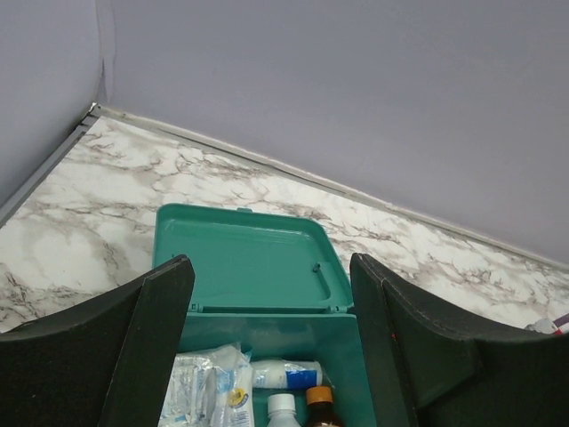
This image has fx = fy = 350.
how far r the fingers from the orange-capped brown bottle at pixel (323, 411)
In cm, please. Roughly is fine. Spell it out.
Twenty-nine centimetres.
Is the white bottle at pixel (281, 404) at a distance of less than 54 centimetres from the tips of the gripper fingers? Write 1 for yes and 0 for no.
1
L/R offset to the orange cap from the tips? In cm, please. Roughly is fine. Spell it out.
Right by four centimetres.
